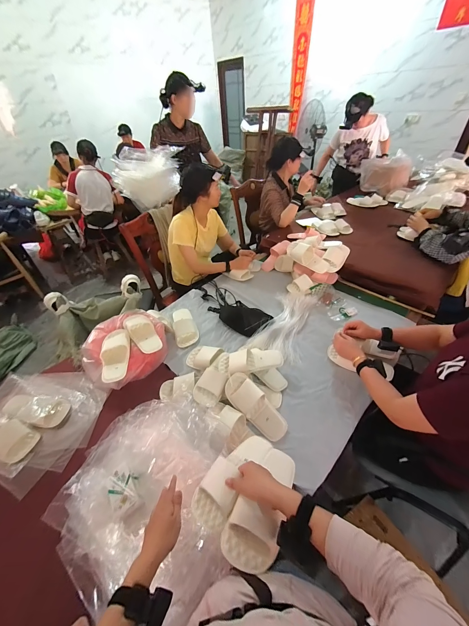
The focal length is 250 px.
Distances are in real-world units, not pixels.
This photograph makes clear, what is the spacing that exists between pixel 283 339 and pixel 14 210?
2.475 m

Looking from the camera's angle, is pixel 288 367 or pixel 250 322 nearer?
pixel 288 367

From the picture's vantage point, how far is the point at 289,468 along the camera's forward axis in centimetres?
56.2

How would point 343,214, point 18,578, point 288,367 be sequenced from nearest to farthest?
point 18,578
point 288,367
point 343,214

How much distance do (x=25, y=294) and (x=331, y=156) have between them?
2.935 metres

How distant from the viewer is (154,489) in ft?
2.126

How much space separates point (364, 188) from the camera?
72.87 inches

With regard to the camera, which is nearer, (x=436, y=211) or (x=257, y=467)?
(x=257, y=467)

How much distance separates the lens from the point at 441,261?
3.713 ft

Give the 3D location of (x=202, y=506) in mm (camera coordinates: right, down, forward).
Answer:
(-65, 398, 505)

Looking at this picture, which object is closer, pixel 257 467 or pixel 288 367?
pixel 257 467

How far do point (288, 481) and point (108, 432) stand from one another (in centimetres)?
54.4

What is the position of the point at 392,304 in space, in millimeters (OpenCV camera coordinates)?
(728, -40, 1127)

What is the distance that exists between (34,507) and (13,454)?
0.170m

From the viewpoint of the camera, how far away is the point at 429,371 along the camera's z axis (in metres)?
0.678

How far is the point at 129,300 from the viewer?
1295 mm

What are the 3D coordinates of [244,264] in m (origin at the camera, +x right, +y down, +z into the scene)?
(0.058, -0.267, 1.368)

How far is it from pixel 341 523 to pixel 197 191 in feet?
4.353

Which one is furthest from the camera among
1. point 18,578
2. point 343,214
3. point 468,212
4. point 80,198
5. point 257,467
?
point 80,198

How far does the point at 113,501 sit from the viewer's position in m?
0.612

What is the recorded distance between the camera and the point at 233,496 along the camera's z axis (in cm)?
48.6

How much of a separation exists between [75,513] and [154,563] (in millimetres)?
339

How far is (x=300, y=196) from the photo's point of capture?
148.1cm
